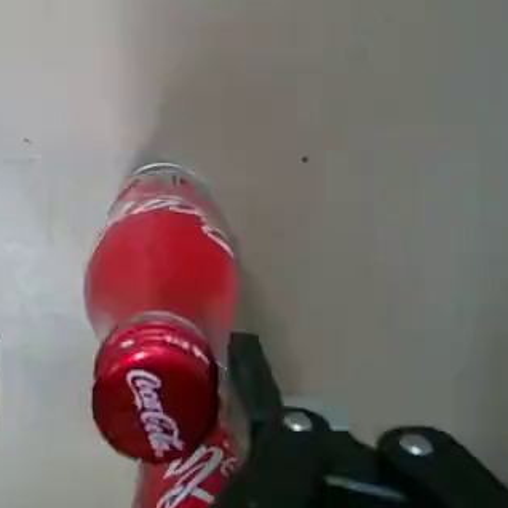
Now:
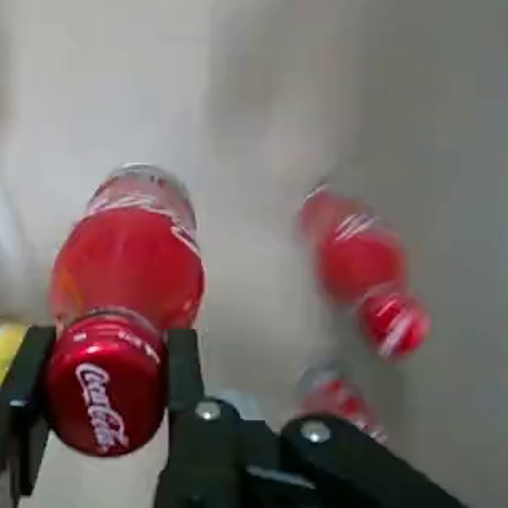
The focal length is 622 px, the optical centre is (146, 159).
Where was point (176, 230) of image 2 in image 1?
moved
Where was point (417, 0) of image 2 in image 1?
[229, 124]
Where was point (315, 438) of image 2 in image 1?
on the gripper
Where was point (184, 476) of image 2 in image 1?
on the gripper
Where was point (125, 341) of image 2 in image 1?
moved
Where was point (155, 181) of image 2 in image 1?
moved
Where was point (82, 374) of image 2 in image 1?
moved
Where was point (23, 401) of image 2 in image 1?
on the gripper
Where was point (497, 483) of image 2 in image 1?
out of view
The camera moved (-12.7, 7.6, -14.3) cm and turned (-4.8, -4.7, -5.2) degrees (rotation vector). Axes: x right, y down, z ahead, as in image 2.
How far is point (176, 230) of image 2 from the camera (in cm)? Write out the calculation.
Same point in image 1: it moved, so can't triangulate
Depth ≈ 19.0 cm
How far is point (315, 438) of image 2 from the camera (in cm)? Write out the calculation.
Same point in image 1: it moves with the camera, so can't triangulate
Depth ≈ 9.9 cm
